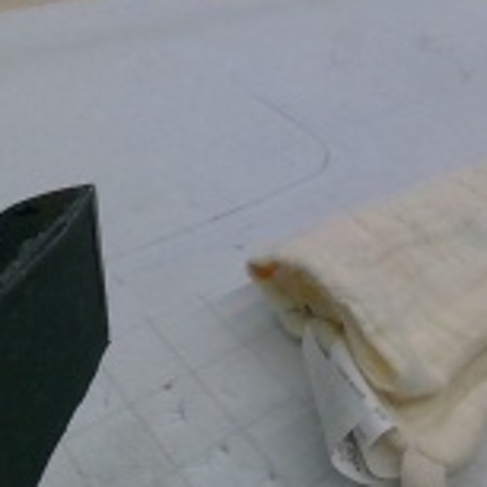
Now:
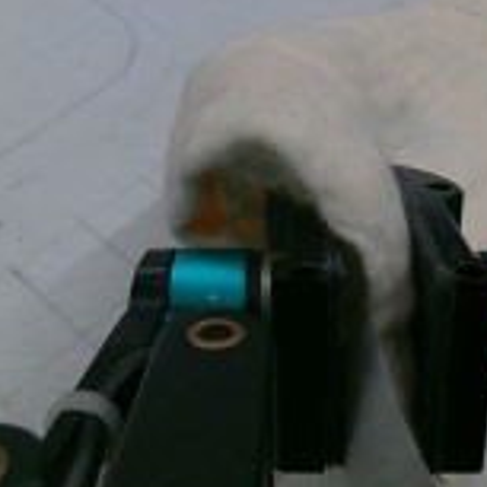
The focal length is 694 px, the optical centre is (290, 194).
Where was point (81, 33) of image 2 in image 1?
[291, 144]
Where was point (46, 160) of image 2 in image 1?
[269, 215]
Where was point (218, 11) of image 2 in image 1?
[386, 141]
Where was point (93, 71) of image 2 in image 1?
[300, 167]
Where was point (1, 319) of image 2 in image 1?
[242, 300]
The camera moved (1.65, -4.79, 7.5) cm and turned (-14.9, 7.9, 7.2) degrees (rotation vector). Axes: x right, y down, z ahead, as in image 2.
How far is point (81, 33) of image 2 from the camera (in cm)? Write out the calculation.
In image 1: (291, 144)
Lens distortion: small
Without the rotation = (291, 144) rotated by (14.9, -7.9, -7.2) degrees = (173, -40)
Shift in x = 173 - 81 = 92 px
Pixels from centre = 173 - 290 = -117 px
Depth = (focal length · move right - pixels from centre · move ahead) / shift = (694 · 1.65 - (-117) · 7.5) / 92 = (1145.1 - (-877.5)) / 92 = 2022.6 / 92 = 22.0 cm
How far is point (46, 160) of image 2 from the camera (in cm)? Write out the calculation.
In image 1: (269, 215)
Lens distortion: small
Without the rotation = (269, 215) rotated by (14.9, -7.9, -7.2) degrees = (161, 40)
Shift in y = 40 - 160 = -120 px
Pixels from centre = 40 - 194 = -154 px
Depth = (focal length · move down - pixels from centre · move ahead) / shift = (694 · (-4.79) - (-154) · 7.5) / (-120) = (-3324.26 - (-1155)) / (-120) = -2169.26 / (-120) = 18.1 cm
